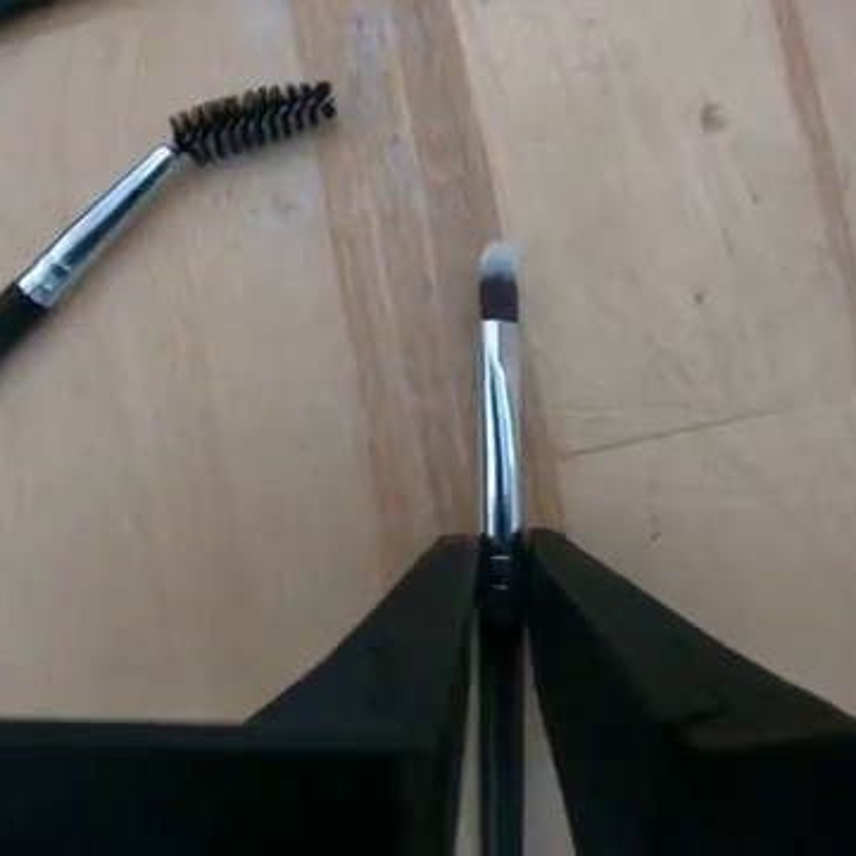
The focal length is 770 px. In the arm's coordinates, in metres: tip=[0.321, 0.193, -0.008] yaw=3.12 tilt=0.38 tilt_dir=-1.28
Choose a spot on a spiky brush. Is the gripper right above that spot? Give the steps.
Spiky brush: at (10, 322)
Going straight down, the gripper lands at: (490, 561)
Error right in the image: about -0.070 m
Error up in the image: about 0.034 m
Image right, in the arm's axes = (cos(yaw), sin(yaw)) = (cos(3.12), sin(3.12)) = (-1.000, 0.022)
Image up, in the arm's axes = (-sin(yaw), cos(yaw)) = (-0.022, -1.000)
Move = error right * image right + error up * image up = -0.070 * (-1.000, 0.022) + 0.034 * (-0.022, -1.000) = (0.069, -0.036) m
Goal = tip + move = (0.321, 0.193) + (0.069, -0.036) = (0.390, 0.157) m
Distance to move = sqrt(0.069^2 + (-0.036)^2) = 0.078 m
Lined up (within 0.02 m)? 0.078 >= 0.02, so no
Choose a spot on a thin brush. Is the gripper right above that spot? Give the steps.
Thin brush: at (493, 405)
Going straight down, the gripper lands at: (490, 561)
Error right in the image: about 0.001 m
Error up in the image: about 0.022 m
Image right, in the arm's axes = (cos(yaw), sin(yaw)) = (cos(3.12), sin(3.12)) = (-1.000, 0.022)
Image up, in the arm's axes = (-sin(yaw), cos(yaw)) = (-0.022, -1.000)
Move = error right * image right + error up * image up = 0.001 * (-1.000, 0.022) + 0.022 * (-0.022, -1.000) = (-0.001, -0.022) m
Goal = tip + move = (0.321, 0.193) + (-0.001, -0.022) = (0.320, 0.171) m
Distance to move = sqrt((-0.001)^2 + (-0.022)^2) = 0.022 m
Lined up (within 0.02 m)? 0.022 >= 0.02, so no
